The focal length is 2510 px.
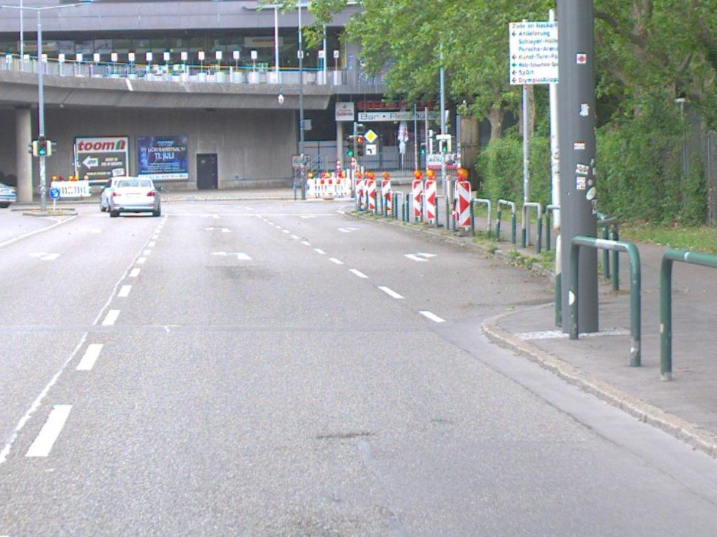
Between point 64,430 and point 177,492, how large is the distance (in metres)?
2.99

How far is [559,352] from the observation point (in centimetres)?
2075

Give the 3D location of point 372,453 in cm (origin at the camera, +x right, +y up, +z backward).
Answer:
(8, -102, -1393)

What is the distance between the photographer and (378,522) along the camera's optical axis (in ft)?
37.0

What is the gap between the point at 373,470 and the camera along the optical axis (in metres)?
13.1

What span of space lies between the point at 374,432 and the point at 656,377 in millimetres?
3743

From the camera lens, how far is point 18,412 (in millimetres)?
16168

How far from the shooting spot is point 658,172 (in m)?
57.8

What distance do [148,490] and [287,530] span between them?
1.50 m

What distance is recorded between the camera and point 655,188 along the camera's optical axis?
57714 millimetres

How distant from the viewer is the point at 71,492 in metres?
12.2

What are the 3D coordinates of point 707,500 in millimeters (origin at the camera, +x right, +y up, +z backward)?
(1672, -1105, -12070)

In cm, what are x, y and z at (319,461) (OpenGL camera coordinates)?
(-21, -103, -1351)

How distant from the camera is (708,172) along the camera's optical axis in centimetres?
5293

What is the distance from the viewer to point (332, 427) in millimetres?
15361
